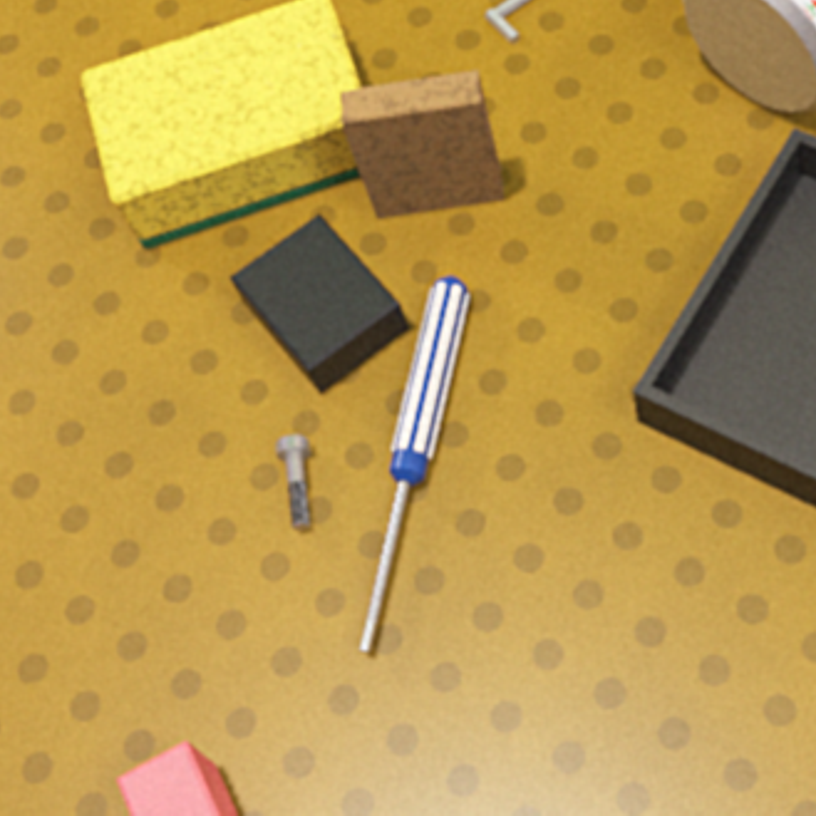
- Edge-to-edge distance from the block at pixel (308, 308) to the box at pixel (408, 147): 0.018 m
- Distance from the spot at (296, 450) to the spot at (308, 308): 0.048 m
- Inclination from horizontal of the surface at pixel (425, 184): 90°
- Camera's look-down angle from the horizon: 62°
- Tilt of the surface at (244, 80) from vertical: 90°
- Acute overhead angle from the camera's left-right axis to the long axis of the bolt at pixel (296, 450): 83°
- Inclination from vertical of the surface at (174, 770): 89°
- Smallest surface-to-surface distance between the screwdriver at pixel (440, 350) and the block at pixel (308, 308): 0.006 m
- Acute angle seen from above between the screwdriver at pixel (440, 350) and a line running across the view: 77°
